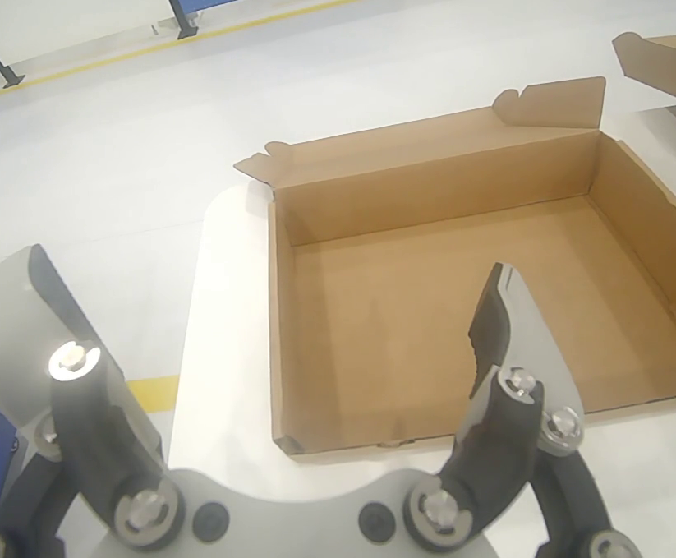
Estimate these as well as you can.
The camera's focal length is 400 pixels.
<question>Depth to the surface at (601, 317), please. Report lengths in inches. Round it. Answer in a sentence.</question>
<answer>From the viewpoint of this photo, the surface at (601, 317) is 13 inches away.</answer>
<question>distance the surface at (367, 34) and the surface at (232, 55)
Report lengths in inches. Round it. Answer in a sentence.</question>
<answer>In the real scene, the surface at (367, 34) and the surface at (232, 55) are separated by 33 inches, point to point.</answer>
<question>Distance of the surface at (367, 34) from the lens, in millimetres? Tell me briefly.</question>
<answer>The depth of the surface at (367, 34) is 2171 millimetres.</answer>
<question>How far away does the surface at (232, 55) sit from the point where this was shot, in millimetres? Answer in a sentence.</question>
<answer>The surface at (232, 55) appears at a camera distance of 2278 millimetres.</answer>
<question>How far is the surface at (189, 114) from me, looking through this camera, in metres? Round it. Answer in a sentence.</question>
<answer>Along the camera's viewing axis, the surface at (189, 114) is 1.96 metres out.</answer>
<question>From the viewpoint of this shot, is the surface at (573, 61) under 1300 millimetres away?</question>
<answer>no</answer>
